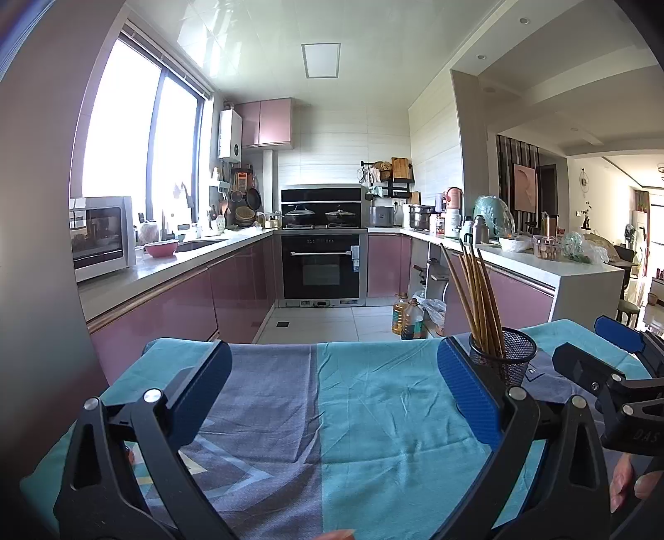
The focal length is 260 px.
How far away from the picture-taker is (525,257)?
2.798 ft

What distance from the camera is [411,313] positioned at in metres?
1.86

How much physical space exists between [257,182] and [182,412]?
3112 millimetres

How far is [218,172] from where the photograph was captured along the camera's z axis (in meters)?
2.20

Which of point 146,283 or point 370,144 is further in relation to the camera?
point 370,144

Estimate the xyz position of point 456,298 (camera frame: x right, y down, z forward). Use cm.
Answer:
(71.1, 17.6, 135.7)

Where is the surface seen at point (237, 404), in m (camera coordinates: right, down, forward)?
(-0.127, 0.178, 0.284)

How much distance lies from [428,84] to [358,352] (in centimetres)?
270.0

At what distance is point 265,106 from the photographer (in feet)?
7.96

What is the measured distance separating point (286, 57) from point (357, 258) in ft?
6.59

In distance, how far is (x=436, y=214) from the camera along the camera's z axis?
2055 mm

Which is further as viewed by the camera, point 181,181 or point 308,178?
point 308,178

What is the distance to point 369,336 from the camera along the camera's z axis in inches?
78.82

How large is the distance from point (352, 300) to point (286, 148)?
6.201ft

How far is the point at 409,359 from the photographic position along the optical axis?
38.8 cm

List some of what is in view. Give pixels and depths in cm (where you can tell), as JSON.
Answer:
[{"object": "cup", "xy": [504, 357]}, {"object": "chopsticks", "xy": [477, 298], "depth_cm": 27.5}, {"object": "oven", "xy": [321, 265], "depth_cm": 252.9}]

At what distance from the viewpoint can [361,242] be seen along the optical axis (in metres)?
2.48

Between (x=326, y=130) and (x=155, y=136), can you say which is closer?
(x=155, y=136)
